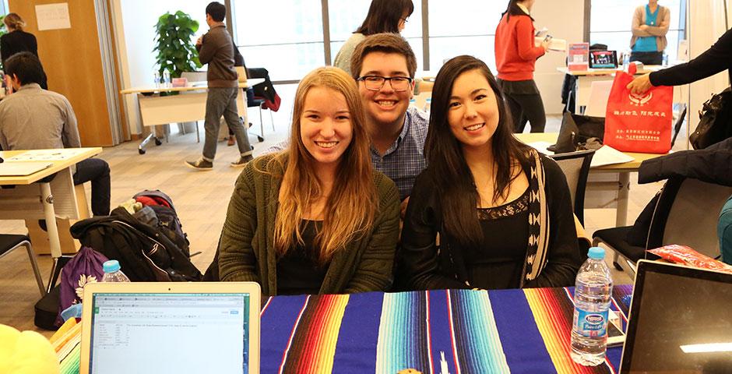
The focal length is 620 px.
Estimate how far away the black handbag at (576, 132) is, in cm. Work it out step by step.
Endpoints: (548, 149), (604, 118)
Real span ≈ 30.1 cm
Span in pixels = √((604 − 548)² + (149 − 118)²) = 64 px
Distance from the camera = focal length × real span / span in pixels = 620 × 30.1 / 64 = 291.6 cm
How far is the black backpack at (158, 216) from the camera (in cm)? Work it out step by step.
Endpoints: (132, 197), (188, 238)
Real span ≈ 32.0 cm
Span in pixels = √((188 − 132)² + (238 − 197)²) = 69 px
Distance from the camera = focal length × real span / span in pixels = 620 × 32.0 / 69 = 287.5 cm
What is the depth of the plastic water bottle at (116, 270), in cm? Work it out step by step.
Endpoints: (101, 279), (130, 280)
Real span ≈ 5.7 cm
Span in pixels = √((130 − 101)² + (280 − 279)²) = 29 px
Distance from the camera = focal length × real span / span in pixels = 620 × 5.7 / 29 = 121.9 cm
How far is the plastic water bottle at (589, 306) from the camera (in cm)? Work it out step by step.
Endpoints: (597, 246), (586, 366)
Real span ≈ 23.0 cm
Span in pixels = √((597 − 586)² + (366 − 246)²) = 121 px
Distance from the camera = focal length × real span / span in pixels = 620 × 23.0 / 121 = 117.9 cm
